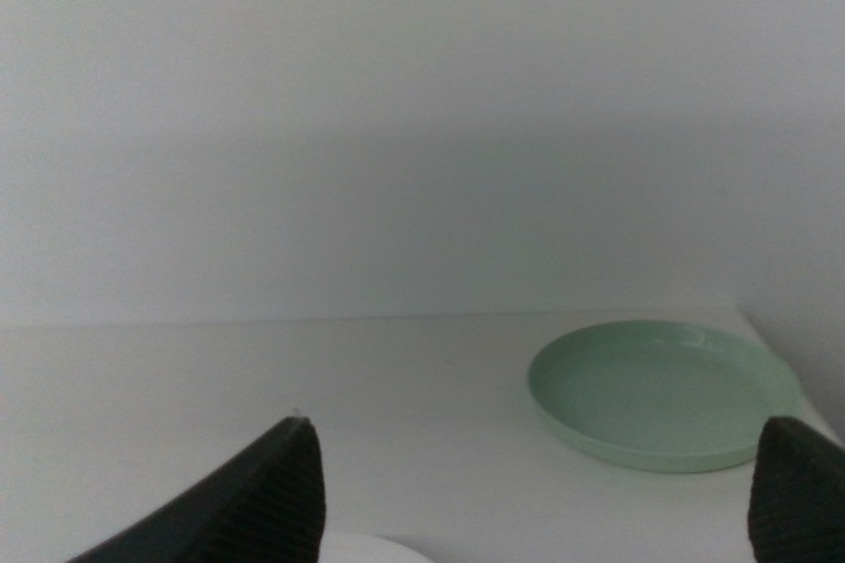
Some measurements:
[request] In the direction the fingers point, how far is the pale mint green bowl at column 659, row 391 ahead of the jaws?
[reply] 0.364 m
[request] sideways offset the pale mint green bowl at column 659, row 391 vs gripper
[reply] 0.109 m right
